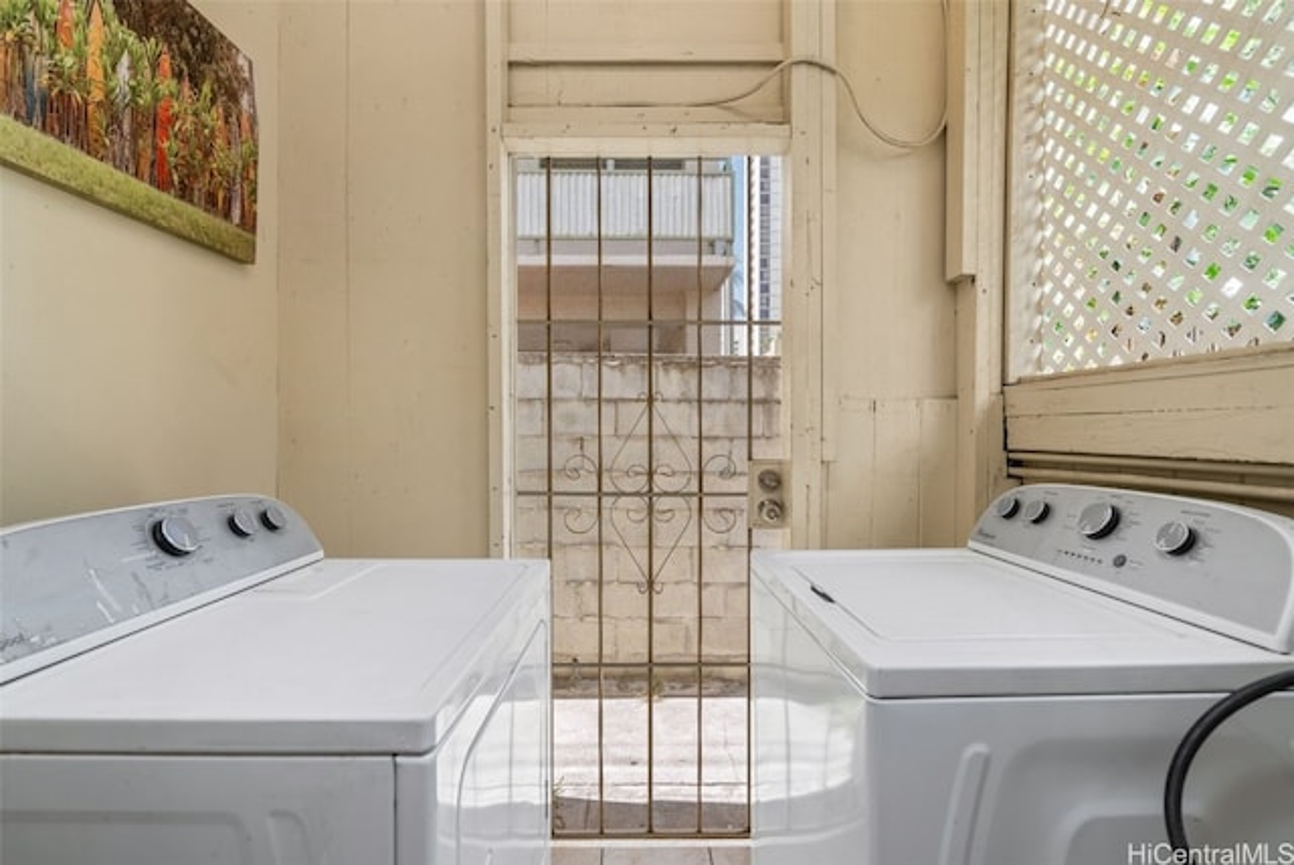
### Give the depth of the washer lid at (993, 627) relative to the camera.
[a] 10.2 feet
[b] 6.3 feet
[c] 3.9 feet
c

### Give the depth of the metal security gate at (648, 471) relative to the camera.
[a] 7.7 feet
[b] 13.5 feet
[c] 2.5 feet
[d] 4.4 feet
a

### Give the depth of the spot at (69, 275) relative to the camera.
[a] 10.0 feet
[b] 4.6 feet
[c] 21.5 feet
b

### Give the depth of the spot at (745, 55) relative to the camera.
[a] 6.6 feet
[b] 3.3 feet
a

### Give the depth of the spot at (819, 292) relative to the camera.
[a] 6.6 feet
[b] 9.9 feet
a

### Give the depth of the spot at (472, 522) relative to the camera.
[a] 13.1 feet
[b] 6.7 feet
b

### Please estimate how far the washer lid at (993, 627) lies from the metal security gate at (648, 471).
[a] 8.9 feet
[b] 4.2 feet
b

